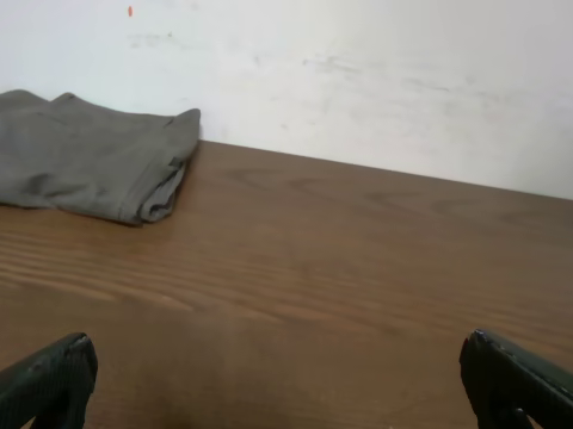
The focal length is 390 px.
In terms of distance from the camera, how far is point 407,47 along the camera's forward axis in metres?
0.533

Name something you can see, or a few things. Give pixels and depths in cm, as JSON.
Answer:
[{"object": "white wall", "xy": [396, 84], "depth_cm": 55.9}]

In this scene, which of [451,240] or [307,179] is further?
[307,179]

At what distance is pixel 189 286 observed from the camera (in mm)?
337

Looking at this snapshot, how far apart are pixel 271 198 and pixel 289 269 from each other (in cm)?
13.5

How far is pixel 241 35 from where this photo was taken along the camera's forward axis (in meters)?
0.523

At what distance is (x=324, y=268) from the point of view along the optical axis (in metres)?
0.390

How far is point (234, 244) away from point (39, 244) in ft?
0.586

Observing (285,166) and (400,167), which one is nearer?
(285,166)

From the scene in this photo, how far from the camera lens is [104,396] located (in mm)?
243

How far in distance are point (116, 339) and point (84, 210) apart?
0.163 meters

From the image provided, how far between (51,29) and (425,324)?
592mm

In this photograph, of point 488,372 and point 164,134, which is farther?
point 164,134

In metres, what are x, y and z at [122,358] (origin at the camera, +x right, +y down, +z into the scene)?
(-0.115, 0.101, 0.268)

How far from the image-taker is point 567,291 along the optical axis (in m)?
0.433

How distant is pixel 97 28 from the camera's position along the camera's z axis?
20.37 inches

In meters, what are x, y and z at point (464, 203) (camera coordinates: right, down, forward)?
(0.266, -0.017, 0.580)

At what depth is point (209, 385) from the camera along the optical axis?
0.262 meters
